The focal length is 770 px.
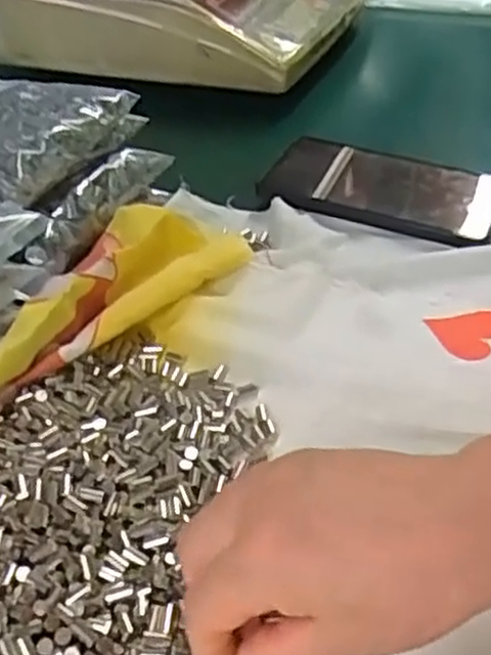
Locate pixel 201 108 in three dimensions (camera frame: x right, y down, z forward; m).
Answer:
(-0.039, -0.195, 0.699)

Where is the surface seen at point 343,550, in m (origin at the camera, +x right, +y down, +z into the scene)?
(0.030, 0.068, 0.234)

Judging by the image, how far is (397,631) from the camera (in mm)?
242

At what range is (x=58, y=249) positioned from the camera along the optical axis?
1.455 ft

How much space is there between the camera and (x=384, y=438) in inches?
14.33

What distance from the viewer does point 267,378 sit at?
0.404 m

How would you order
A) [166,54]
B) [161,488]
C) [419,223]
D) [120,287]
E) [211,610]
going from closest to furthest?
[211,610]
[161,488]
[120,287]
[419,223]
[166,54]

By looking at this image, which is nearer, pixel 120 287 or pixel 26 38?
pixel 120 287

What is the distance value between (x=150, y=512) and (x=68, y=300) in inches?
4.96

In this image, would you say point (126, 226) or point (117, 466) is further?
point (126, 226)

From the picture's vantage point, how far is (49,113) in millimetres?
463

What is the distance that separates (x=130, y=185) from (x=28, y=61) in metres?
0.311

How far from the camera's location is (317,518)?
243 millimetres

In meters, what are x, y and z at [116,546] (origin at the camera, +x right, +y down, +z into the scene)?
(-0.053, 0.091, 0.323)

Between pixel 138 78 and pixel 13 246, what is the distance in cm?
37.4

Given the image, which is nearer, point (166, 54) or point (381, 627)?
point (381, 627)

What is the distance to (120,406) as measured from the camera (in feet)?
1.266

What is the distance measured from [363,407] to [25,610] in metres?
0.175

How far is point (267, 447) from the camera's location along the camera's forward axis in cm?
37.1

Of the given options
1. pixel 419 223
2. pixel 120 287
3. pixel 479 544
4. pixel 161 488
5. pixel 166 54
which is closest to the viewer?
pixel 479 544

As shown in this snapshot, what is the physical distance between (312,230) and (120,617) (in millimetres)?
284

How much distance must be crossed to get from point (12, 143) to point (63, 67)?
32.5cm

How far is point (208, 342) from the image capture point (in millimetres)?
426
